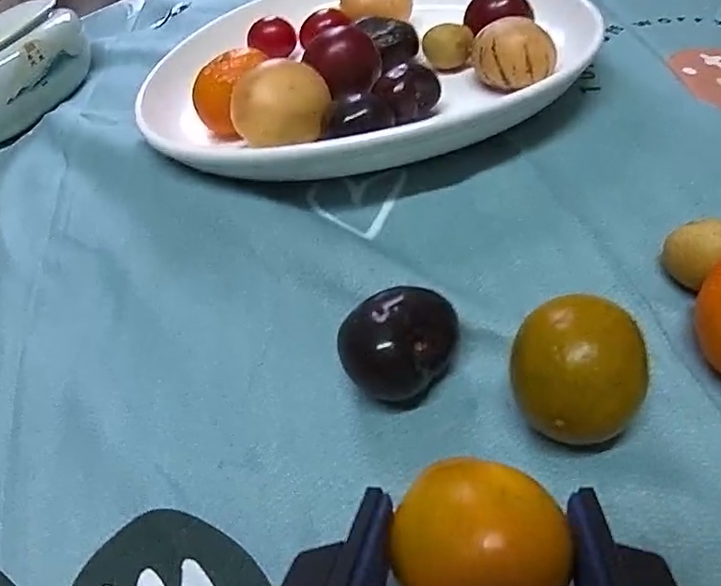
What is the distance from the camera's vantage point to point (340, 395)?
17.3 cm

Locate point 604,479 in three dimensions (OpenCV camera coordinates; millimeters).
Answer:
(63, 49, 136)

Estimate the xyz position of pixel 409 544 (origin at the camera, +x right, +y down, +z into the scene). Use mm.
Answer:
(8, 48, 103)

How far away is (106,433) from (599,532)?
0.16m

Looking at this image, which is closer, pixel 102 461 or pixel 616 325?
pixel 616 325

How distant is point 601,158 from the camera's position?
0.23 metres

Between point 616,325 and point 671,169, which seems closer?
point 616,325

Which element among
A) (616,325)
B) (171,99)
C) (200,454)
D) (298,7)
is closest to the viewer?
(616,325)

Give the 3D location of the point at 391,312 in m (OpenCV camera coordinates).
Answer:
(0.009, 0.005, 0.161)

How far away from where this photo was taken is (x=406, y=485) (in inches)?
5.82

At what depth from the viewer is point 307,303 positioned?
200 millimetres

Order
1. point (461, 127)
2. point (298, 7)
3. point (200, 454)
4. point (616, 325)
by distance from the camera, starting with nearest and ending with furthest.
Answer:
point (616, 325)
point (200, 454)
point (461, 127)
point (298, 7)

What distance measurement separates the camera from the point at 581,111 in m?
0.26

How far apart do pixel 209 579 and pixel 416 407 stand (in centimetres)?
7.8

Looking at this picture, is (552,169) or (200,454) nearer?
(200,454)

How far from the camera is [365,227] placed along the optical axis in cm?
22.4

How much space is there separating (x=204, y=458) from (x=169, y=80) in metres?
0.24

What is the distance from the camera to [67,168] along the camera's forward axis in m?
0.32

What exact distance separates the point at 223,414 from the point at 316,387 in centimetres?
3.1

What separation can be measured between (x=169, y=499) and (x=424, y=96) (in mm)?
193

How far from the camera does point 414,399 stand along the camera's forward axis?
16.7 cm

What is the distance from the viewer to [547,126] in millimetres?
248

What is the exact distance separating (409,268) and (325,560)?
12.1 cm
